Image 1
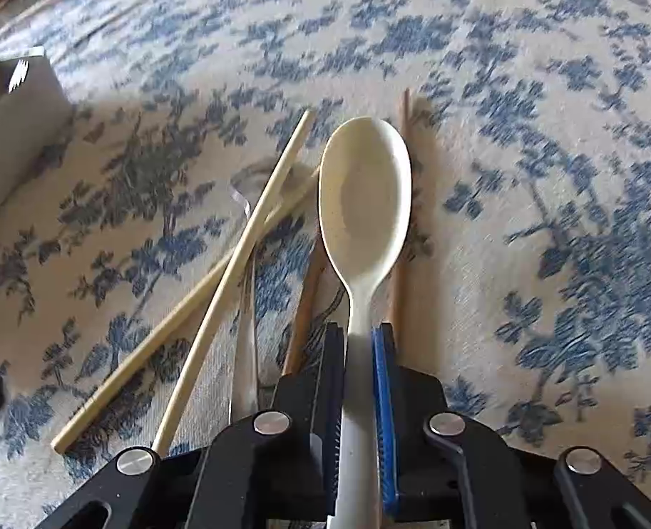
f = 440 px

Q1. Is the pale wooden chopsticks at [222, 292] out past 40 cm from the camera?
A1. nope

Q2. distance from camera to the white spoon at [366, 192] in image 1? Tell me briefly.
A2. 15.1 cm.

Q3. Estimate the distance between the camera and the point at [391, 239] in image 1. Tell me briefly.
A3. Looks like 14.4 cm.

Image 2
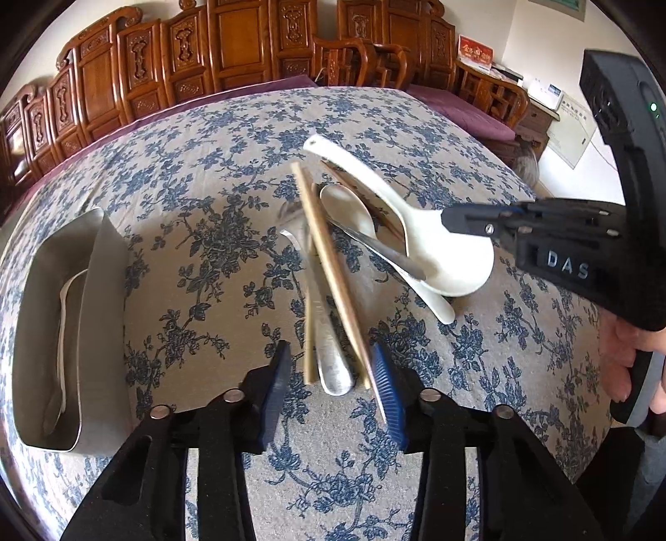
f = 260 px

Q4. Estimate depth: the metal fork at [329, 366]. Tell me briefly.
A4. That's 15.5 cm.

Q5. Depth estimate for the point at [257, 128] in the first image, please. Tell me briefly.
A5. About 22.6 cm.

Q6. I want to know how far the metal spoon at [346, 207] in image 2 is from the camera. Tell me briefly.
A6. Estimated at 21.5 cm.

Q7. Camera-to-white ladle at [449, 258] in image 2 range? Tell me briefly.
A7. About 15.5 cm.

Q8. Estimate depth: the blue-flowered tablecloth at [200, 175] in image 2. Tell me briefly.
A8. The depth is 26.0 cm.

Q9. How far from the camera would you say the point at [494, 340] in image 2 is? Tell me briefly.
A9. Maybe 17.3 cm.

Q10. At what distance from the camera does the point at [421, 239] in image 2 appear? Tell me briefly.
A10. The depth is 16.3 cm.

